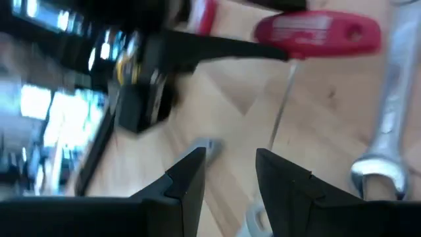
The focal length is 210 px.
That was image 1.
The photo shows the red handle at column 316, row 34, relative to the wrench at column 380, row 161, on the left.
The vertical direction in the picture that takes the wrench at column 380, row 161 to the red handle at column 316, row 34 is up.
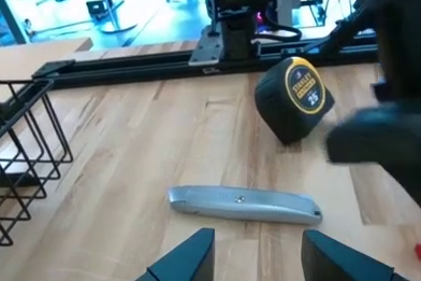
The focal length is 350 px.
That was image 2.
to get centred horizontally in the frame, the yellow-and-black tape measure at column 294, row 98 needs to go left.
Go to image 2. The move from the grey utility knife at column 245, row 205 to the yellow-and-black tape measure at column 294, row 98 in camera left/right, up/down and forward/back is 0.055 metres right, 0.109 metres up and 0.050 metres forward.
